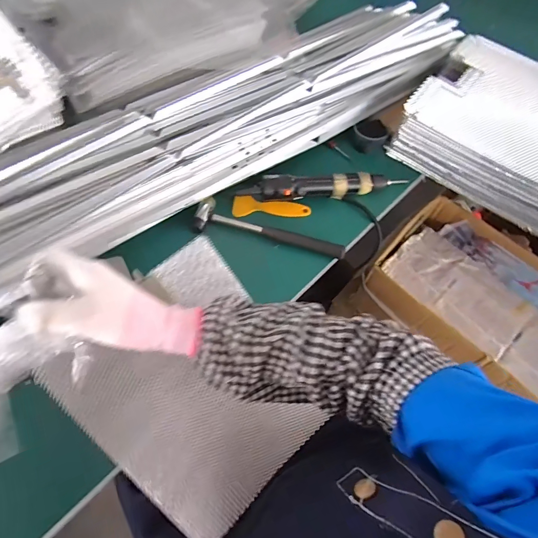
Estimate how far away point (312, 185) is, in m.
0.58
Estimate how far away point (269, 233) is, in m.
0.57
